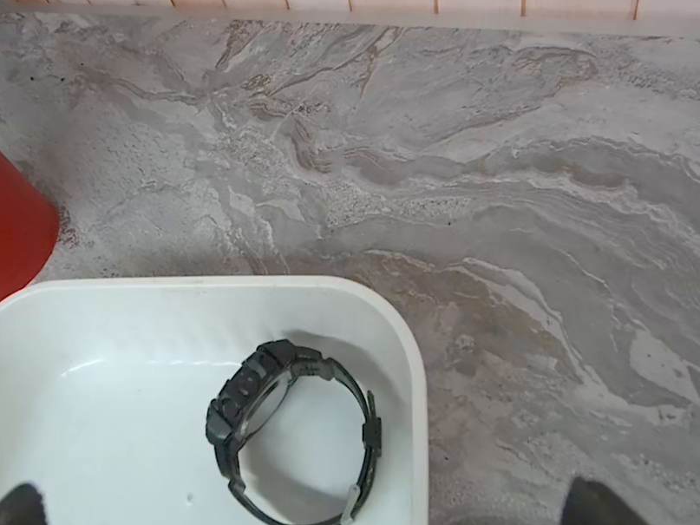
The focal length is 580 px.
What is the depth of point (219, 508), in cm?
29.0
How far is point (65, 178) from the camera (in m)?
0.47
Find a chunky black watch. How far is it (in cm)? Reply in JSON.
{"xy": [245, 404], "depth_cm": 27.1}
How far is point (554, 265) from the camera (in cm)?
31.9
